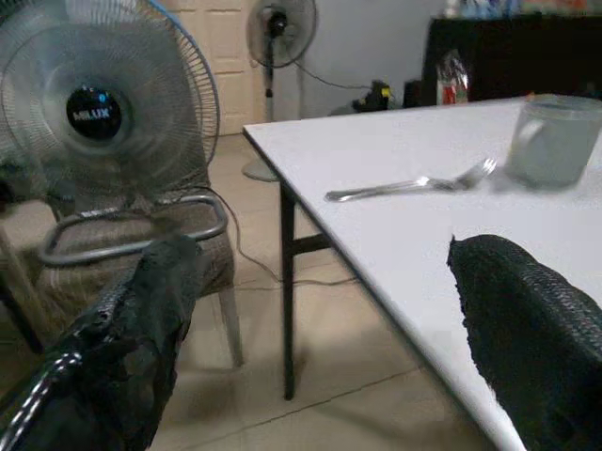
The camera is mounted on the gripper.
pixel (550,352) distance from lens: 62 millimeters
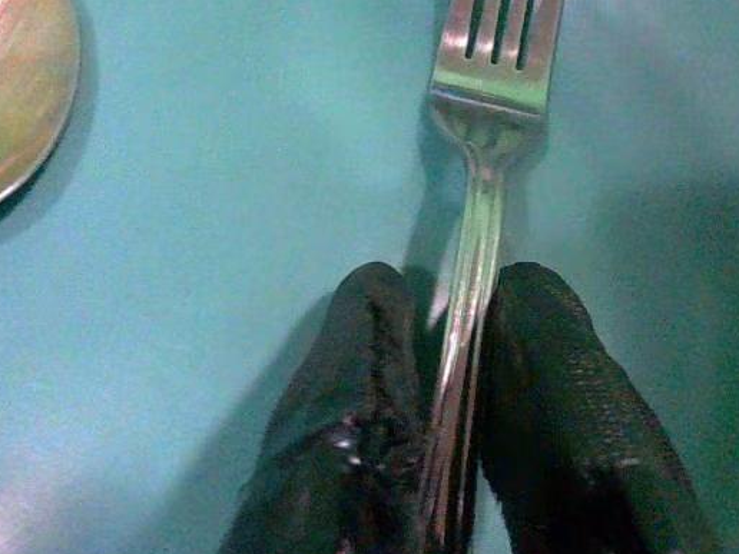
pixel (454,178) distance from lens: 110 millimeters
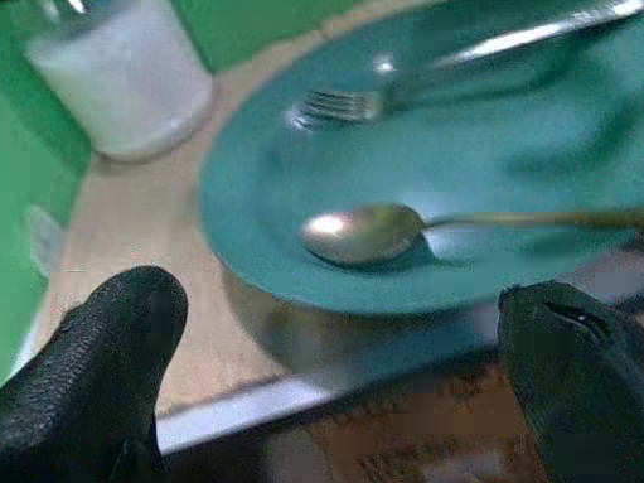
pixel (87,401) distance from lens: 63 millimeters
